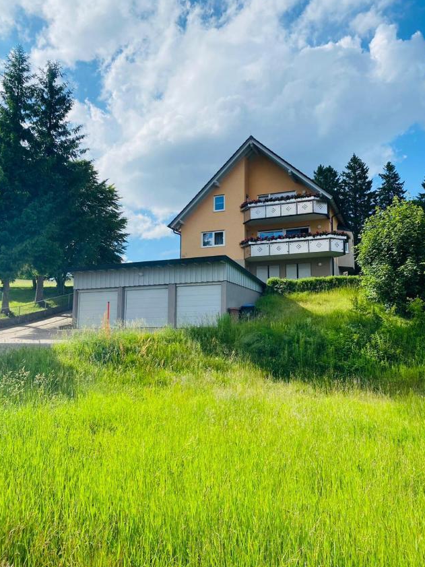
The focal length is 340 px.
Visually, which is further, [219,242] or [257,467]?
[219,242]

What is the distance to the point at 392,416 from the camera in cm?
548

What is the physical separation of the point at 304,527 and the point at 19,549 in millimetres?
1912

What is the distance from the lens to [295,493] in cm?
285

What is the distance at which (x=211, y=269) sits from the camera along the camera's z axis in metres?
16.4

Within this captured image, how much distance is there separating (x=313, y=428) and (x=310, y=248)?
22660 mm

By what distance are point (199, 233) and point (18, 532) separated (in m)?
28.3

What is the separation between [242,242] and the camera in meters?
28.0

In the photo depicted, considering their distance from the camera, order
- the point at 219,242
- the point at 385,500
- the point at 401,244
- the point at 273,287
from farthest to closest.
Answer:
the point at 219,242
the point at 273,287
the point at 401,244
the point at 385,500

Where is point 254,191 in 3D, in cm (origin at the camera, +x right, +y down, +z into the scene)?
(364, -802, 2988)

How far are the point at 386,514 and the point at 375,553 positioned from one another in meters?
0.50

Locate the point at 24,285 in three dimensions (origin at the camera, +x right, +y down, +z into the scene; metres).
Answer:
(-24.98, 0.32, 45.10)

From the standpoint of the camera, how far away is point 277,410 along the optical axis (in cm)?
549

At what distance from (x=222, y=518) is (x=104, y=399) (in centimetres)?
364

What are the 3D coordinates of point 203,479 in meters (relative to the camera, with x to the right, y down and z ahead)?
(-0.08, 1.73, 2.98)

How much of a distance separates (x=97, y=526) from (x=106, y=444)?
1337 mm

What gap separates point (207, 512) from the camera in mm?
2545

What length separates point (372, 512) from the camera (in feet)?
8.55

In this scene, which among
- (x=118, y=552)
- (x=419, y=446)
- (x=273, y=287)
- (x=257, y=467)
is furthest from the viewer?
(x=273, y=287)

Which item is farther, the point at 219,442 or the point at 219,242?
the point at 219,242

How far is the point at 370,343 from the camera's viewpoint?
35.2 ft

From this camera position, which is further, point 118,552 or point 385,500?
point 385,500

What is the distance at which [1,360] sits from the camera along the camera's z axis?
882 centimetres
